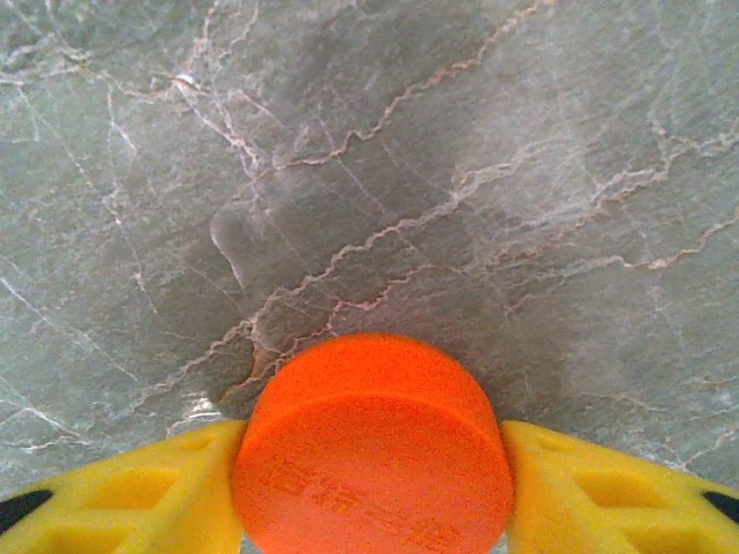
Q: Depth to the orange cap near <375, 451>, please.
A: ~7.3 cm.
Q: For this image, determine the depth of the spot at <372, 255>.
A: ~8.1 cm.
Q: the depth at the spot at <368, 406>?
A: ~7.0 cm.
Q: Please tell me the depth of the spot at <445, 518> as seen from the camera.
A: ~7.9 cm.
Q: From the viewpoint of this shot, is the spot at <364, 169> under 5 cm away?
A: No.
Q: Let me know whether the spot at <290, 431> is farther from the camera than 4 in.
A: No.
